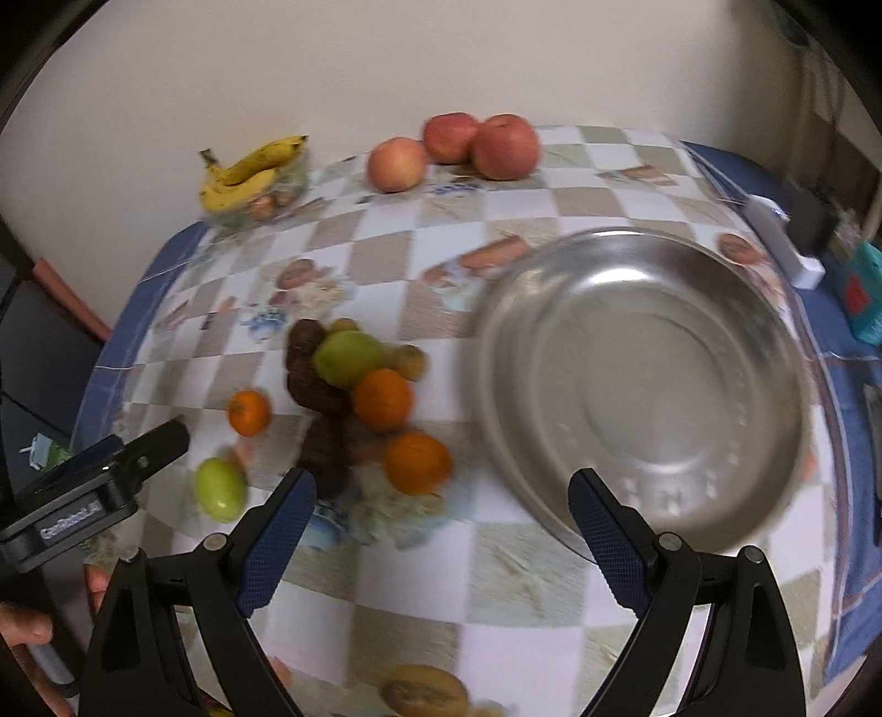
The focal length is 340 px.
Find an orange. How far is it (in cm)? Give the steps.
Position in the image: (418, 461)
Edge pixels: (394, 441), (439, 485)
Size in pixels = √((439 - 394)² + (485 - 441)²) = 63 px
True size ≈ 3.5 cm
Depth = focal length × true size / size in pixels = 340 × 3.5 / 63 = 18.9 cm
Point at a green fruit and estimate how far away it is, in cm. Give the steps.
Position in the image: (344, 357)
Edge pixels: (319, 376), (374, 337)
Size in pixels = √((374 - 319)² + (376 - 337)²) = 67 px
True size ≈ 4.4 cm
Depth = focal length × true size / size in pixels = 340 × 4.4 / 67 = 22.3 cm
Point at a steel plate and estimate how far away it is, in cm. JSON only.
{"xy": [626, 354], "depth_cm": 20.1}
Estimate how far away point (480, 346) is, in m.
0.193
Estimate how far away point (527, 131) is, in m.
0.273
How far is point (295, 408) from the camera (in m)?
0.245
